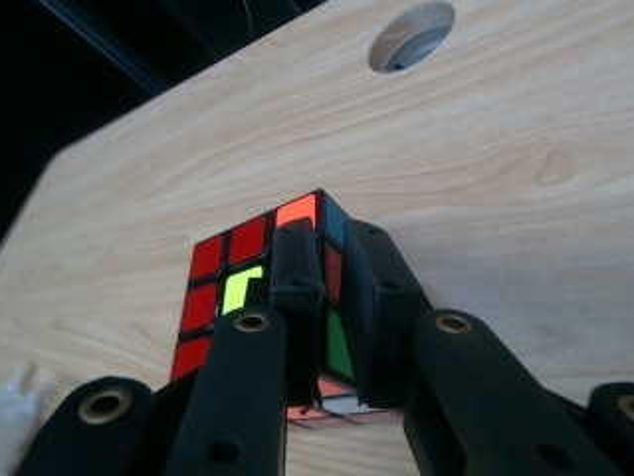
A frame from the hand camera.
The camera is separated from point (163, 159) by 0.35 m.
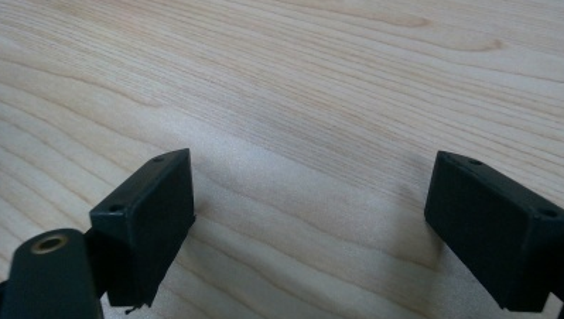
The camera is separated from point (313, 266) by 0.09 m.
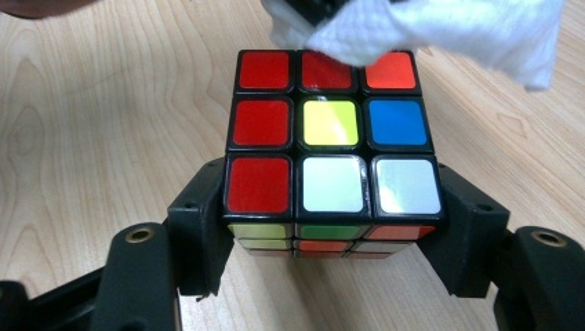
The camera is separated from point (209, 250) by 0.07 m.
